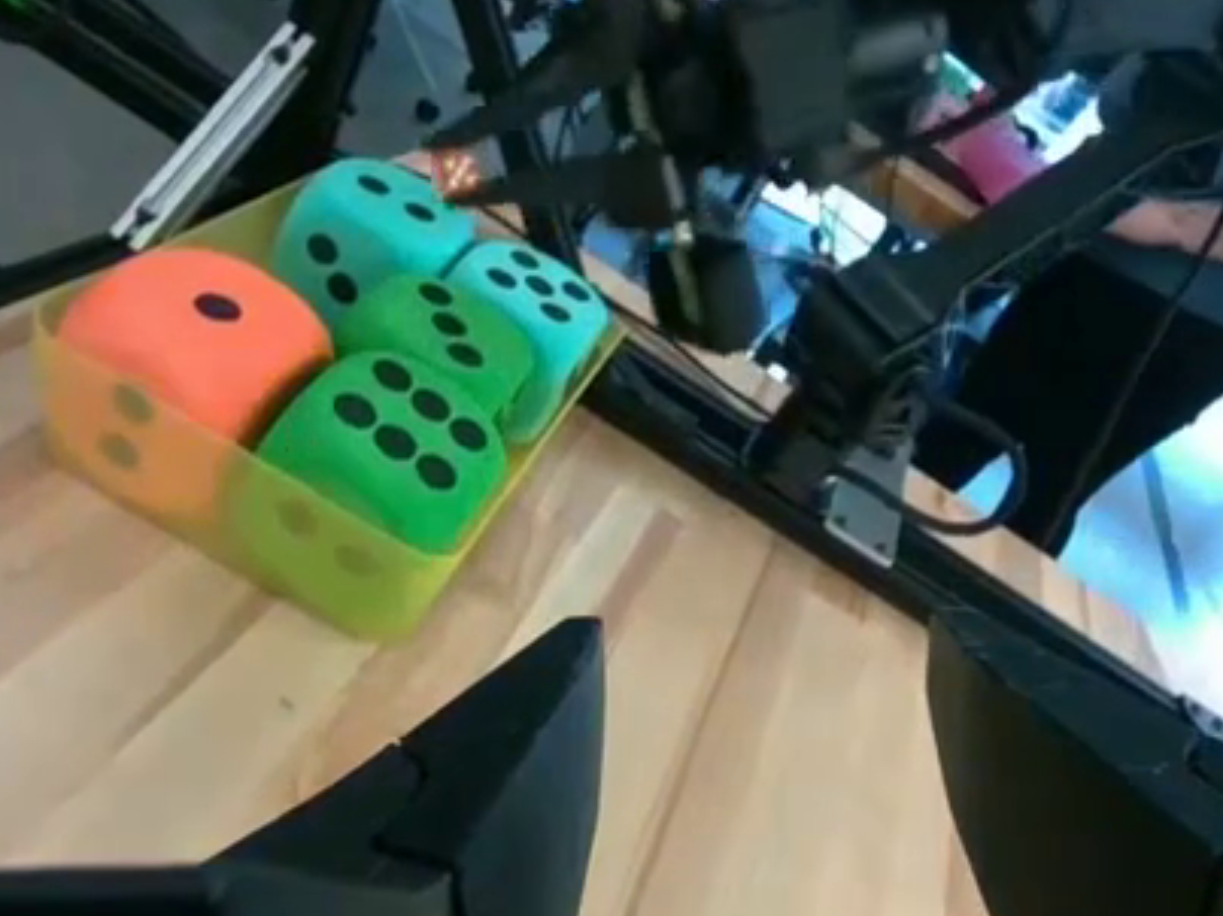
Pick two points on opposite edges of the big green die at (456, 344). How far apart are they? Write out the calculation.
Physical size ≈ 8.3 cm
Edge pixels: (365, 302), (530, 379)
Size in the image = √((530 - 365)² + (379 - 302)²) = 182 px
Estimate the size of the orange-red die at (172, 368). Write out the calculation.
Physical size ≈ 10.6 cm
Edge pixels: (91, 478), (250, 264)
Size in the image = √((250 - 91)² + (478 - 264)²) = 267 px
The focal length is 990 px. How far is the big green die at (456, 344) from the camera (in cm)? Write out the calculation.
Distance from the camera = focal length · physical size / size in the image = 990 · 8.3 / 182 = 45.1 cm
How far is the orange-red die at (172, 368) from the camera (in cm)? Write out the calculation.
Distance from the camera = focal length · physical size / size in the image = 990 · 10.6 / 267 = 39.3 cm
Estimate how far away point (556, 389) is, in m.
0.506
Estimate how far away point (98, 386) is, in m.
0.360
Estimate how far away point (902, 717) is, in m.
0.553
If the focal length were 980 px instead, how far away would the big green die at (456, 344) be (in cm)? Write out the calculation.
Distance from the camera = focal length · physical size / size in the image = 980 · 8.3 / 182 = 44.7 cm
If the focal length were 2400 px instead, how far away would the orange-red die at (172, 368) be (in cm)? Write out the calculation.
Distance from the camera = focal length · physical size / size in the image = 2400 · 10.6 / 267 = 95.3 cm
